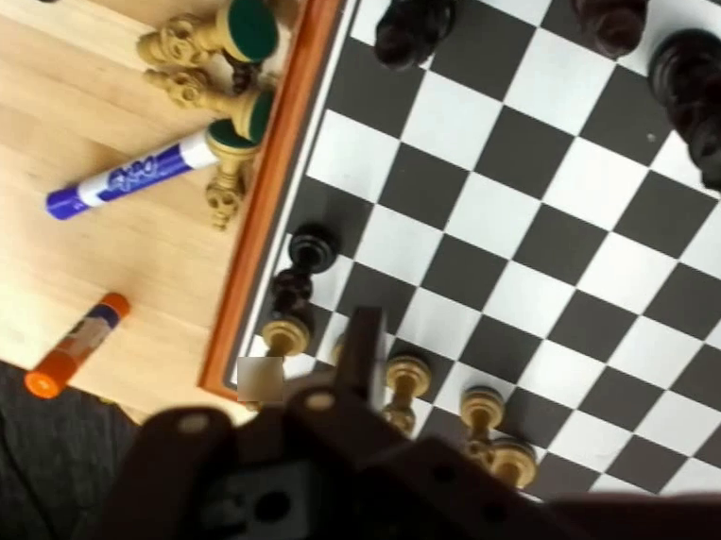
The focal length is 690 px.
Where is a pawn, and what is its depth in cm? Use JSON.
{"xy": [481, 410], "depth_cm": 41.9}
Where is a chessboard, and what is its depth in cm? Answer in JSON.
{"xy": [592, 177], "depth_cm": 34.9}
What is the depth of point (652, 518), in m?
0.091
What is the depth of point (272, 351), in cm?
40.0
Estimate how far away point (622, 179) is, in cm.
34.7
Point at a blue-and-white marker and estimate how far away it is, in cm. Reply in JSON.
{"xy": [133, 177], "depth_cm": 38.6}
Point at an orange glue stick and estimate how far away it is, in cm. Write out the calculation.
Position in the image: (77, 345)
Opposite edges: (32, 394), (127, 300)
Apparent size = √((127 - 32)² + (394 - 300)²) = 134 px
Physical size ≈ 8.2 cm
Depth = focal length × physical size / apparent size = 690 × 8.2 / 134 = 42.2 cm
